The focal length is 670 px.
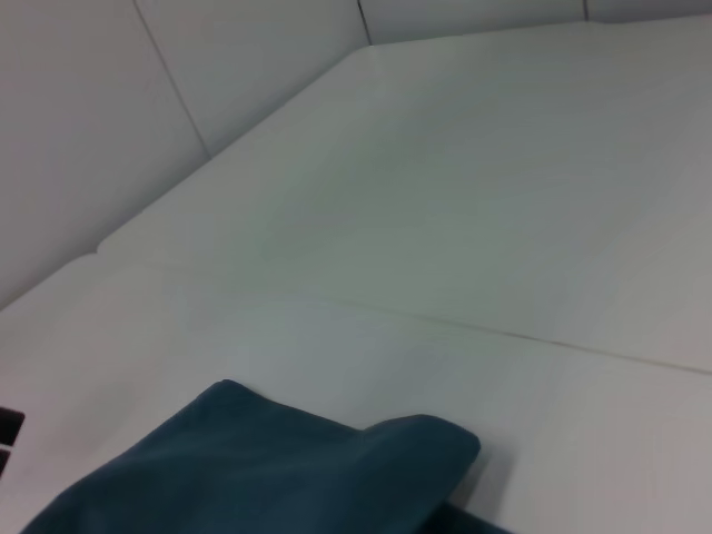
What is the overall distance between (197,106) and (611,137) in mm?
545

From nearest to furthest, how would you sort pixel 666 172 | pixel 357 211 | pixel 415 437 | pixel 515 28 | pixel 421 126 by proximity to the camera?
pixel 415 437
pixel 666 172
pixel 357 211
pixel 421 126
pixel 515 28

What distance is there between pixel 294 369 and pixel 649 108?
0.430 meters

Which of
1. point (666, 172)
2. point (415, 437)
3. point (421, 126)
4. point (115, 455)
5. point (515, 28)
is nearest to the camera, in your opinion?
point (415, 437)

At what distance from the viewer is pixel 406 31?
3.541 feet

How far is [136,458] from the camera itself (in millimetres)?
458

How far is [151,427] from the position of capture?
492 millimetres

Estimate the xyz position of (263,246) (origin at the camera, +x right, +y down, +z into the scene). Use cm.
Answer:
(-10.0, -2.4, 67.4)

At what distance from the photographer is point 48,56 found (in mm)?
762

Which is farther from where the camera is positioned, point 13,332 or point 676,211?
point 13,332

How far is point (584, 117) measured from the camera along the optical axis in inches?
26.95

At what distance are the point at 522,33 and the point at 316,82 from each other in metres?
0.318

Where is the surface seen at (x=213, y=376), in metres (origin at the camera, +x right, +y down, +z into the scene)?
(-0.116, 0.082, 0.523)

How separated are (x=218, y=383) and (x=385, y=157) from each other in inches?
13.88

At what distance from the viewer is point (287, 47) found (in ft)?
3.343

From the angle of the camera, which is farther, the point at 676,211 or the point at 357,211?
the point at 357,211

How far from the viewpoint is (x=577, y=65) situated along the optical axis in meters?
0.795

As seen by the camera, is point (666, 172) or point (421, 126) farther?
point (421, 126)

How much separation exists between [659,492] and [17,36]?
74.8cm

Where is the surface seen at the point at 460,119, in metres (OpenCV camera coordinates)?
(0.111, -0.173, 0.777)

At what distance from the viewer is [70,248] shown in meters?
0.811

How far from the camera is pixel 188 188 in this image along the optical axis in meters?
0.862

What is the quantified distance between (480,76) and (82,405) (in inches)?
23.91
